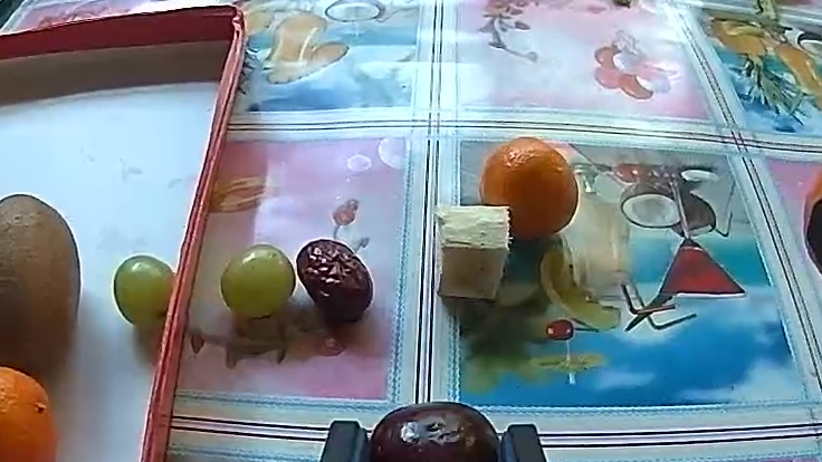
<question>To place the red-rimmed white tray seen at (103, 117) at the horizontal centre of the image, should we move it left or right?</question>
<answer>right</answer>
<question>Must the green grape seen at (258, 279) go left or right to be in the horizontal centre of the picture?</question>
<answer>right</answer>
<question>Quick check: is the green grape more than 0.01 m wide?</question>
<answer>Yes.</answer>
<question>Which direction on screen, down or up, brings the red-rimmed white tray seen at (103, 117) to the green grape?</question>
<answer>down</answer>
